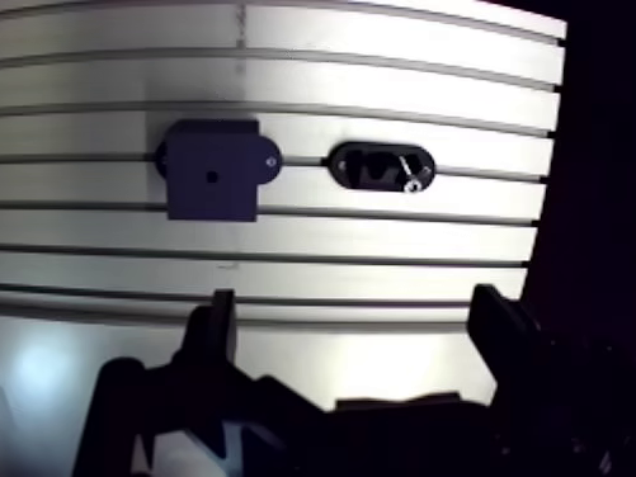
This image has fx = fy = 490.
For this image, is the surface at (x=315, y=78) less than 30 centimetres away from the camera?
No.
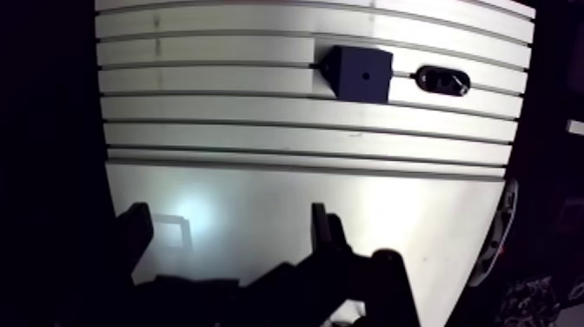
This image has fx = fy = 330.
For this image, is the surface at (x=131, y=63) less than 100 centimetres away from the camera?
Yes.
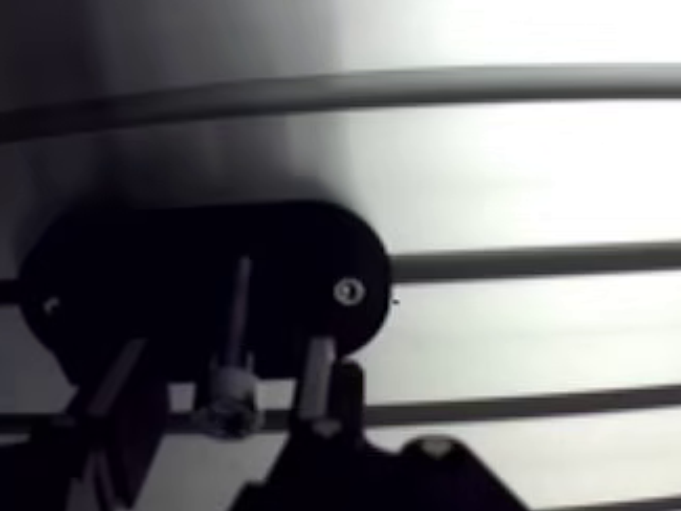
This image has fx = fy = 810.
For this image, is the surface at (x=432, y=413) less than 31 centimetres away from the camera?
Yes.
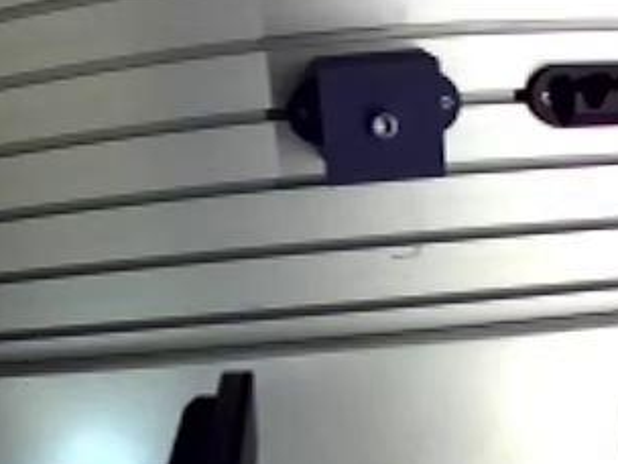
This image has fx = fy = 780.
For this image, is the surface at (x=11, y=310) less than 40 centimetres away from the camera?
No.
